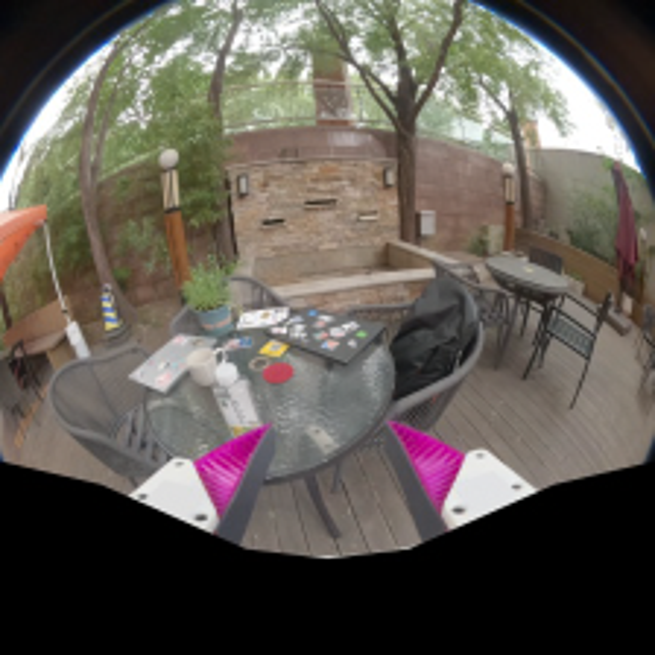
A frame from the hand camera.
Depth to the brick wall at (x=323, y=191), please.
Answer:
The picture puts the brick wall at (x=323, y=191) at a depth of 3.33 m.
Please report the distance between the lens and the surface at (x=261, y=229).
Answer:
The surface at (x=261, y=229) appears at a camera distance of 3.39 m.
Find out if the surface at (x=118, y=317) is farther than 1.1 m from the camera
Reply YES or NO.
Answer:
YES
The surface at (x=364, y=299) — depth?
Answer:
Along the camera's viewing axis, the surface at (x=364, y=299) is 2.30 m out.
